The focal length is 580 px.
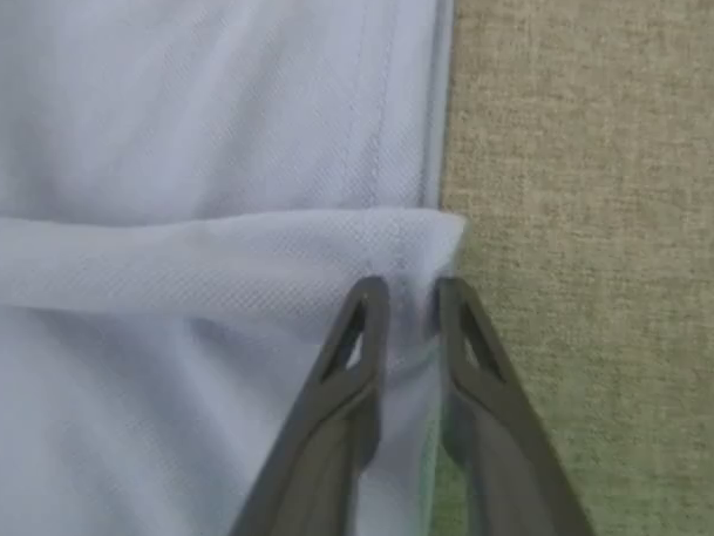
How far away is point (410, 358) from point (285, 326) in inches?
0.95

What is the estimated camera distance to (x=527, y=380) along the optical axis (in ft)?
0.37

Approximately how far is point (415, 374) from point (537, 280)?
33 mm

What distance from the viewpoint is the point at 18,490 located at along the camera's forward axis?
114 mm

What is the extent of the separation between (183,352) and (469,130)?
0.07m

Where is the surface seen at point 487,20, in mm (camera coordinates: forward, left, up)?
(126, -30, 57)

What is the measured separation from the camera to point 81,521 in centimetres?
11.1

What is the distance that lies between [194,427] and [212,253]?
1.27 inches

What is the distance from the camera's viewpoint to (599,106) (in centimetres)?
12.1

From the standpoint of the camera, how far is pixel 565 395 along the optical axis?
11.3cm

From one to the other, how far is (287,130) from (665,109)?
0.269 ft

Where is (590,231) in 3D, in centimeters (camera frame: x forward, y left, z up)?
(11.7, -4.9, 0.7)

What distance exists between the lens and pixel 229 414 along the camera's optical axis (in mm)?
112

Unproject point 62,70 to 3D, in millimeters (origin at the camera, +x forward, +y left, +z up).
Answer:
(126, 63, 42)

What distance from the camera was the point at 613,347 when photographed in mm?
113

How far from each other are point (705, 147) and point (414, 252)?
0.228 ft

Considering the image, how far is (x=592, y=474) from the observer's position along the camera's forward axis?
11.1cm

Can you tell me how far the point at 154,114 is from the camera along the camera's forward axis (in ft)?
0.40
